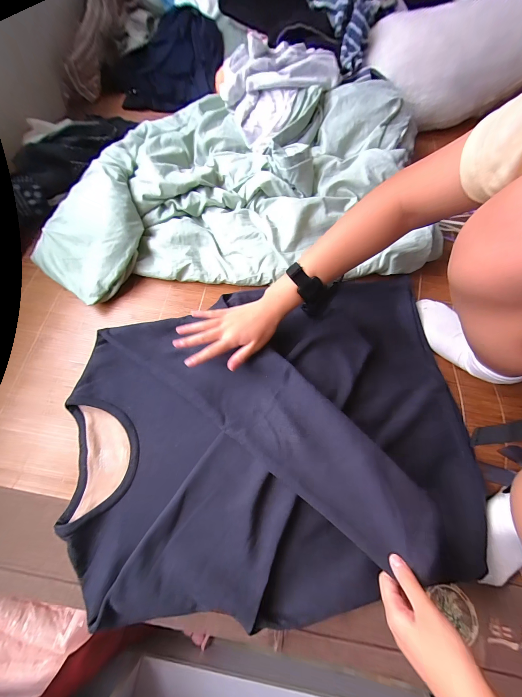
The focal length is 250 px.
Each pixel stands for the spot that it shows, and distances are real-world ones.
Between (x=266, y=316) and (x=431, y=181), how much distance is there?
0.250 meters

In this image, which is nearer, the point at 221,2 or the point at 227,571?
the point at 227,571

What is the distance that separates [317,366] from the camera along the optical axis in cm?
44.5

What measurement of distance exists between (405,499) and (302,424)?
156 millimetres

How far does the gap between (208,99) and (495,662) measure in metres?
1.139

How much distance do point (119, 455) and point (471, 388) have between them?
64.8 centimetres

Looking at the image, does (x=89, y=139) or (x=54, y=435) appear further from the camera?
(x=89, y=139)

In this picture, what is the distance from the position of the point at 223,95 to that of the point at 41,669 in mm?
1177

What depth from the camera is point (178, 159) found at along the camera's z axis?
1.863ft

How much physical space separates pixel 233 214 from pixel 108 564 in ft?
2.022

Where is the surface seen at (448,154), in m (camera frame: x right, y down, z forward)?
(0.196, -0.202, 0.266)

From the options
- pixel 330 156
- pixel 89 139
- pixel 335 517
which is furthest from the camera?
pixel 89 139

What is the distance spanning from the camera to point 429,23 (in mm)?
548

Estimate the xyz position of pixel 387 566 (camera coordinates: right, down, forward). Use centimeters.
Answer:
(15.5, 26.6, 31.2)

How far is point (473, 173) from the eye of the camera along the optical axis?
0.231 m

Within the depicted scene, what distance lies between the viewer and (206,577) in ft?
1.150

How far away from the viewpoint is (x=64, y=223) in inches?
19.30

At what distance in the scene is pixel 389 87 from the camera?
54.5cm

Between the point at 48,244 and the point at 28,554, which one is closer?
the point at 28,554

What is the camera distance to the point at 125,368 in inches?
17.56

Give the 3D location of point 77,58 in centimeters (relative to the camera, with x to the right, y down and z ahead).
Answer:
(-49.4, -78.0, 68.6)

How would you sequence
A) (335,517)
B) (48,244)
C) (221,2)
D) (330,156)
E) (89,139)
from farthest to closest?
1. (221,2)
2. (89,139)
3. (330,156)
4. (48,244)
5. (335,517)

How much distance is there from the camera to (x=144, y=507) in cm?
38.5
